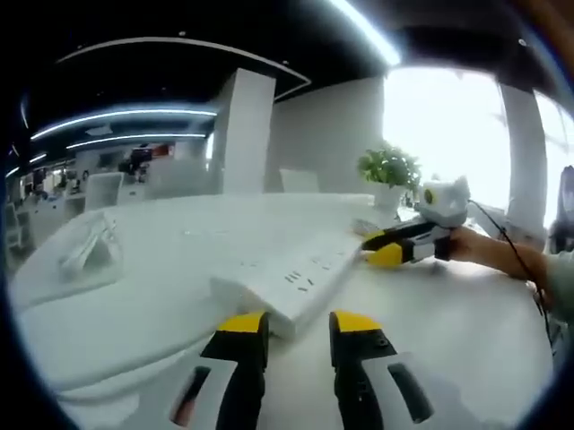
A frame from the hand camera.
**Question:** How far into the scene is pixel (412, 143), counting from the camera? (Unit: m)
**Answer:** About 1.81 m.

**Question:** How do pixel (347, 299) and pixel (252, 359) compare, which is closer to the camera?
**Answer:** Pixel (252, 359).

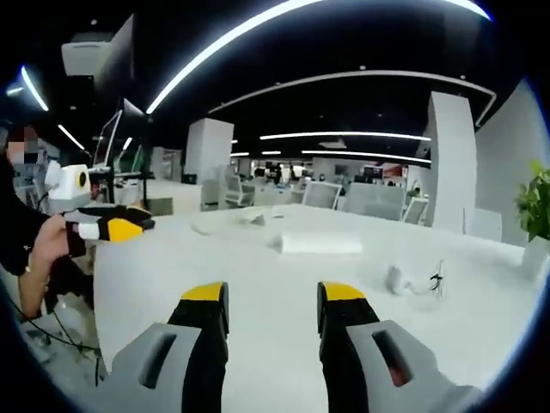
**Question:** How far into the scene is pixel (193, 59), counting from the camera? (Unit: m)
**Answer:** About 1.75 m.

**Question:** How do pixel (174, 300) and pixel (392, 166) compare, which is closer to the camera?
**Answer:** Pixel (174, 300).

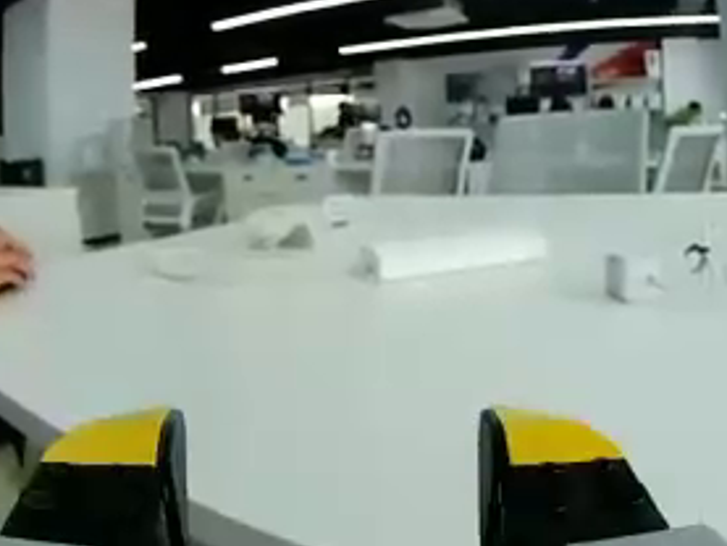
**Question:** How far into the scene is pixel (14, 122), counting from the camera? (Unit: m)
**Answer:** About 4.21 m.

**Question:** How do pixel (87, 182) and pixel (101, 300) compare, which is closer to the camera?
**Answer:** Pixel (101, 300).

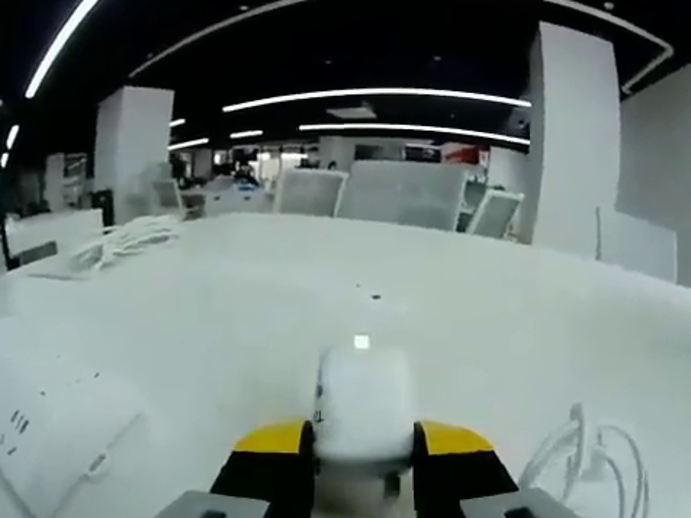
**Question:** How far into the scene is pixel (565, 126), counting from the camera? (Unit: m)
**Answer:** About 1.86 m.

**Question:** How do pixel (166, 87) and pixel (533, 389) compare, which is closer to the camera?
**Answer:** Pixel (533, 389).

